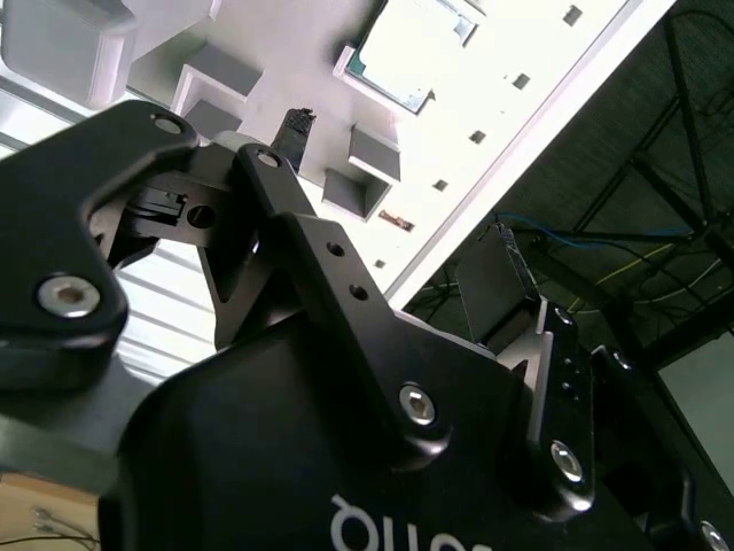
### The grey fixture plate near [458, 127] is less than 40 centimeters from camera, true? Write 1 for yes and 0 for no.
1

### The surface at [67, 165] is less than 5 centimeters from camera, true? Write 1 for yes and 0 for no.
0

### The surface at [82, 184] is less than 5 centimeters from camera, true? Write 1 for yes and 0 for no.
0

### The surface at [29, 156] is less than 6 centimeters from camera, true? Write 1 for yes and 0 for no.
0

